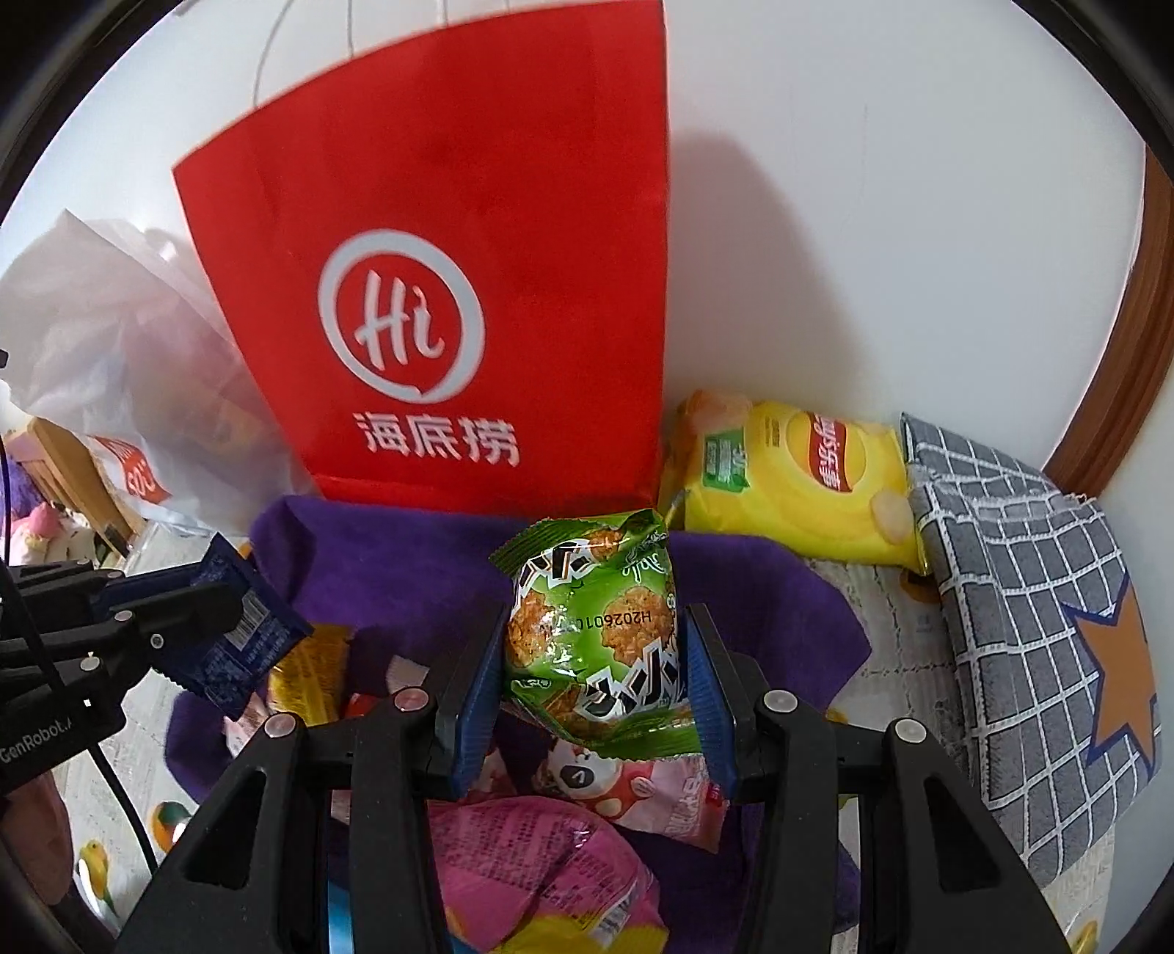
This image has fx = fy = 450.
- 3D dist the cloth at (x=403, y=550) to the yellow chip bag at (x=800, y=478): 9.7 inches.
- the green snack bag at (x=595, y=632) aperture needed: 1.6 inches.
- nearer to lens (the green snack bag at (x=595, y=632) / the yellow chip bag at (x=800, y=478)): The green snack bag.
